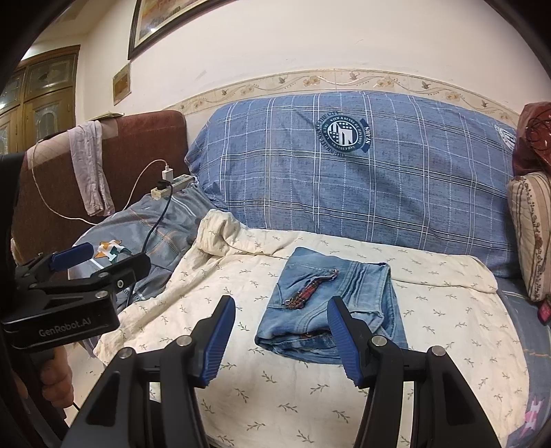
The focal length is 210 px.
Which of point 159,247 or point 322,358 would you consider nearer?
point 322,358

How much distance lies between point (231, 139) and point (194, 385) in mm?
717

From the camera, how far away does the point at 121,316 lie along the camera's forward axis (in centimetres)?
31.9

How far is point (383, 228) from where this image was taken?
1.687 ft

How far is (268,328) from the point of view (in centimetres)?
27.4

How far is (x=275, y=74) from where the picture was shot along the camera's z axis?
2.337 ft

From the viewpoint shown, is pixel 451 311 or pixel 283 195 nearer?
pixel 451 311

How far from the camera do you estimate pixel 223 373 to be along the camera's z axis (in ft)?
0.884

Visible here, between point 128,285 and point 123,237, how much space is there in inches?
18.11

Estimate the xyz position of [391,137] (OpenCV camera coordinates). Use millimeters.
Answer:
(304, -284, 465)

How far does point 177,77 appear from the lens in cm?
84.3

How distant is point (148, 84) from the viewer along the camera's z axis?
913 millimetres

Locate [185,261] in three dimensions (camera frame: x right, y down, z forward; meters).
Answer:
(-0.231, 0.048, 0.487)

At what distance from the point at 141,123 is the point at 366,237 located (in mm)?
1041

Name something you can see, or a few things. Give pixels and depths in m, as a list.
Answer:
- sheet (240, 379): 0.262 m

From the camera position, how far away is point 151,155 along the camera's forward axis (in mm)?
817

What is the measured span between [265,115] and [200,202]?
0.358 metres

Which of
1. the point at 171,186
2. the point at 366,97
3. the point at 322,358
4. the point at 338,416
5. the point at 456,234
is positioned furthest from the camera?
the point at 171,186
